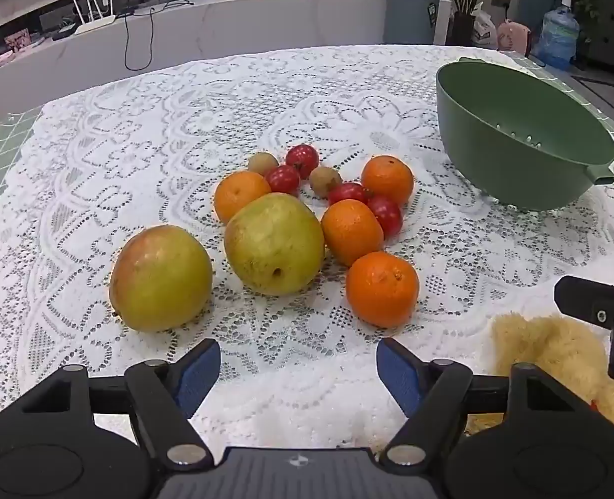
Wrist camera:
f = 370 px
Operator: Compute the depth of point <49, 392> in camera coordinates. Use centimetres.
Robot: 7 centimetres
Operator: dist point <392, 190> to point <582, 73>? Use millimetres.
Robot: 2819 millimetres
